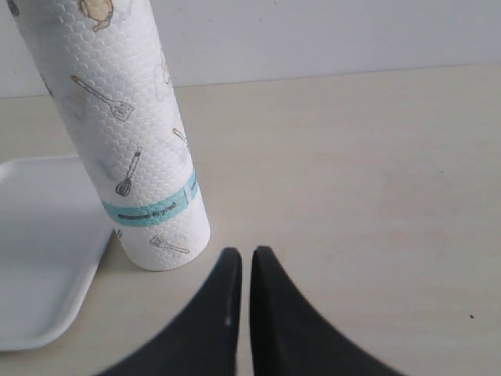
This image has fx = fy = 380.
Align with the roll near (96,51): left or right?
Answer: left
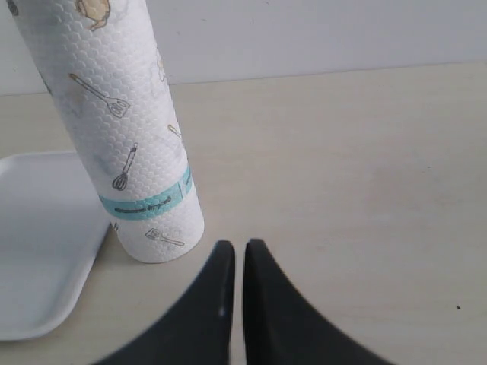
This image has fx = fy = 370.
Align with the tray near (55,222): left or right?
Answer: left
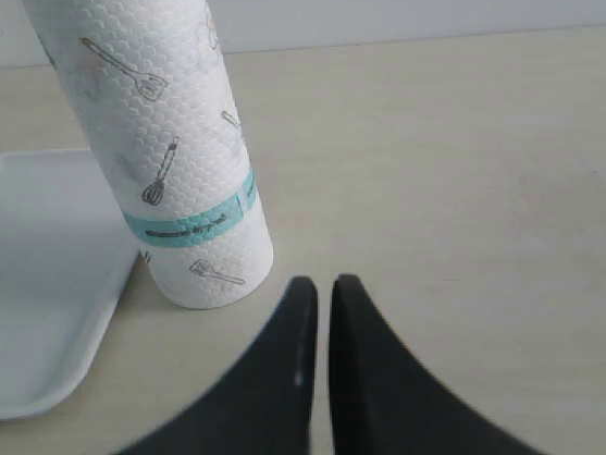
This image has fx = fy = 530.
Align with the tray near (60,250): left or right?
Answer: left
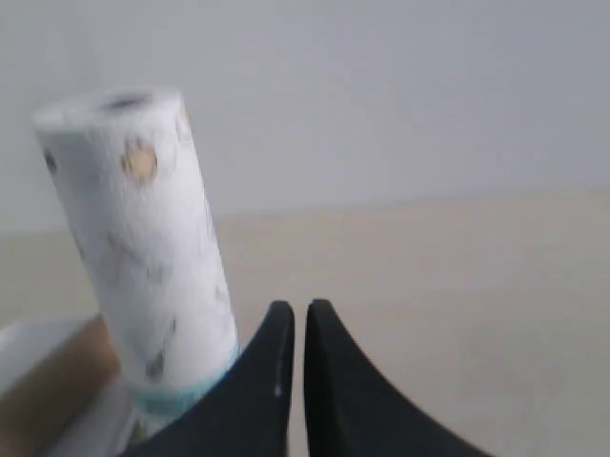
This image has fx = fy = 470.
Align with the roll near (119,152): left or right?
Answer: left
